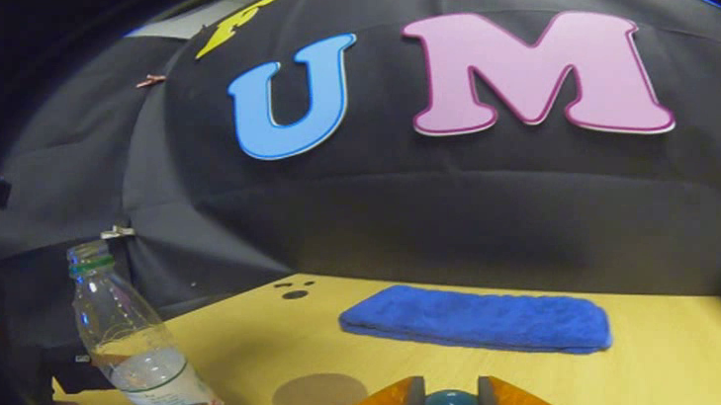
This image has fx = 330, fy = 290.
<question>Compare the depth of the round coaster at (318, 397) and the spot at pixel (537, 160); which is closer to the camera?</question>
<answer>The round coaster at (318, 397)</answer>
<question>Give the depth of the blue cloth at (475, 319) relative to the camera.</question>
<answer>~38.8 centimetres</answer>
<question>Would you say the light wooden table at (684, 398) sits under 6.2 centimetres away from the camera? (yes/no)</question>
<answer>No</answer>
